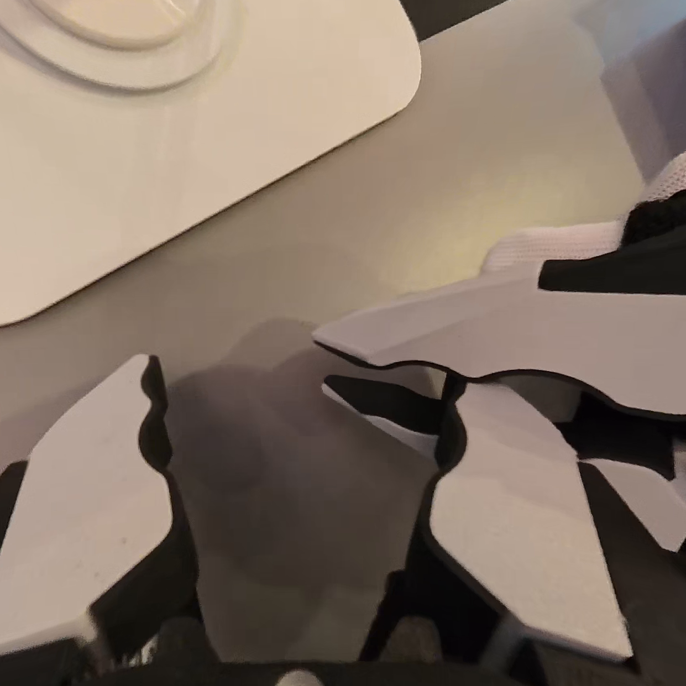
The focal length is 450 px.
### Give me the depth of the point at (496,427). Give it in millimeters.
The camera is 97mm from the point at (496,427).

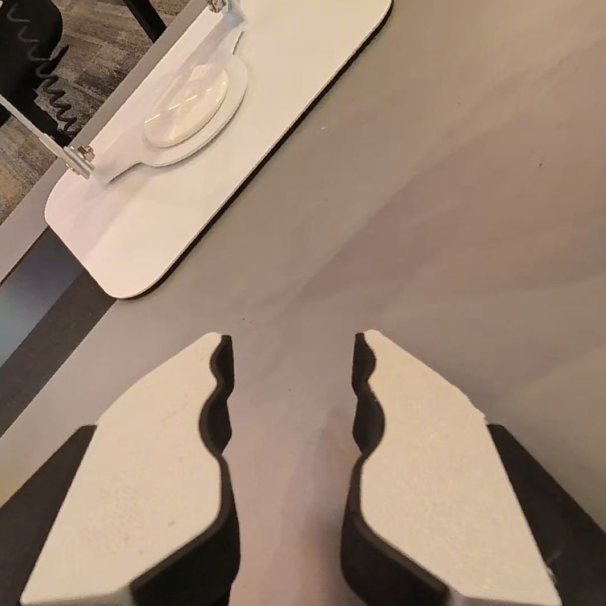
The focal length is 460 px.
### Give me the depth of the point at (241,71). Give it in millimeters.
The camera is 296mm from the point at (241,71).

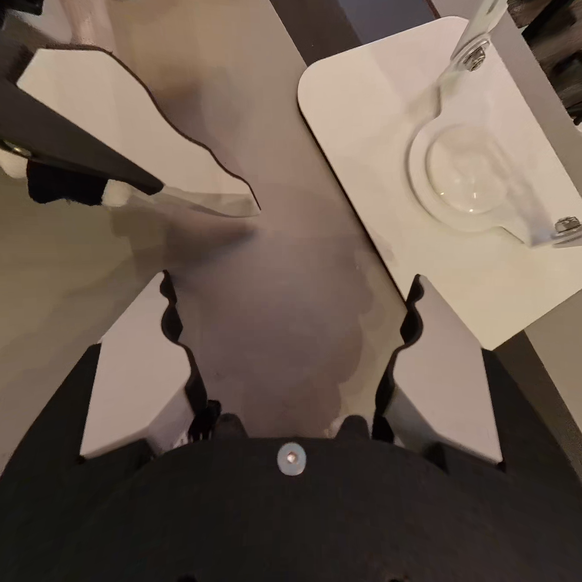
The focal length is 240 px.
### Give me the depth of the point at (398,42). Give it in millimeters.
The camera is 178mm from the point at (398,42).

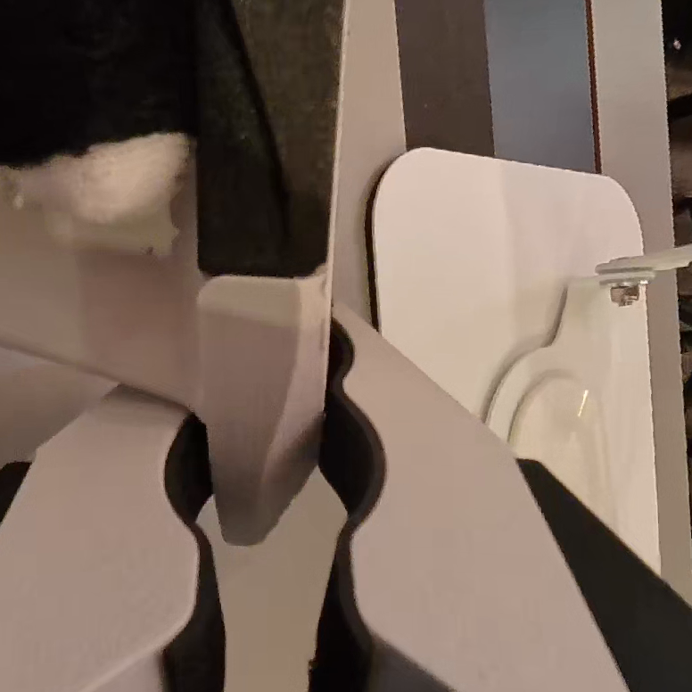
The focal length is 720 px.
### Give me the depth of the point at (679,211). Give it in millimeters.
The camera is 1885mm from the point at (679,211).

